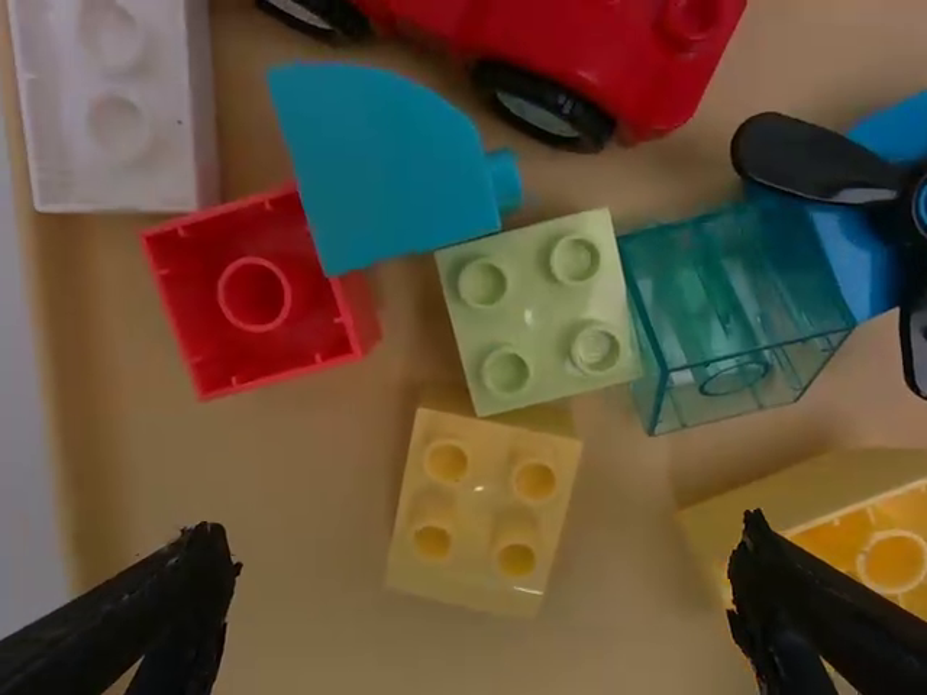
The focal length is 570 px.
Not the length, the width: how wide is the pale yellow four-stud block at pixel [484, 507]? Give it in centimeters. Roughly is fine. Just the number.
3

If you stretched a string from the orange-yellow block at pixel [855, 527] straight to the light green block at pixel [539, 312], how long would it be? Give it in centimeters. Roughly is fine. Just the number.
7

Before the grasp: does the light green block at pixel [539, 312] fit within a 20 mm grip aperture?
No

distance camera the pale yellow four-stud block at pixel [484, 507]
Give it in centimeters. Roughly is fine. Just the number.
11

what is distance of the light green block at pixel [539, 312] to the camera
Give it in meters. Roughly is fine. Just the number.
0.10

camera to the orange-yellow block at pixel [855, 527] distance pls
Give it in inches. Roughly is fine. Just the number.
4

